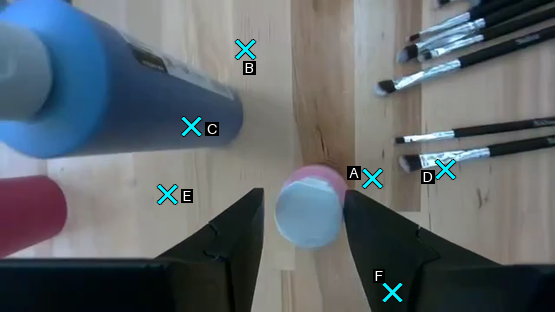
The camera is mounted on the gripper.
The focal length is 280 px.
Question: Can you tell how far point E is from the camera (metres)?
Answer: Roughly 0.229 m from the viewpoint.

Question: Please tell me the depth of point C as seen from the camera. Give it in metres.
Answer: It's roughly 0.140 m from the lens.

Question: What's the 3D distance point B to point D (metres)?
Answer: Looks like 0.165 m.

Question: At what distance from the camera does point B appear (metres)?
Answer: Maybe 0.210 m.

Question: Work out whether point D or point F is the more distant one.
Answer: Point D lies farther out.

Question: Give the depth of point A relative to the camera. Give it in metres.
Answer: Close to 0.199 m.

